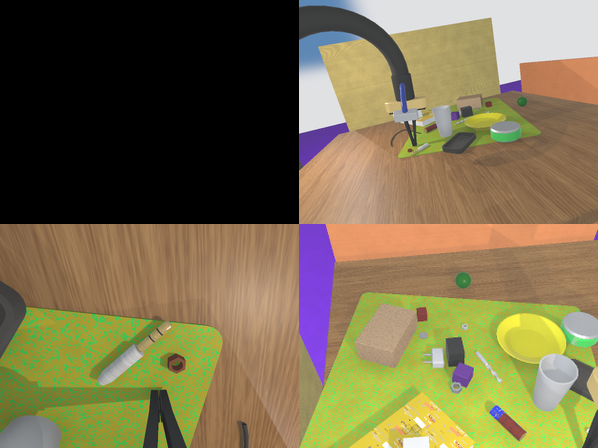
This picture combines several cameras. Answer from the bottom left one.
Q1. Find the depth of the plug at pixel x=131, y=355. (in centimeters) Round it. Answer in a sentence.
A1. Measured from the camera, the plug at pixel x=131, y=355 is 13 cm away.

Q2. 7 cm: is the nut at pixel x=177, y=367 farther than that from the camera? Yes or no?
A2. yes

Q3. Give me the range from the camera to pixel x=237, y=309. (in centimeters) Round it. Answer in a sentence.
A3. From the viewpoint of this photo, pixel x=237, y=309 is 13 cm away.

Q4. how about pixel x=274, y=290, is it farther than 20 cm from the camera
Yes or no?
A4. no

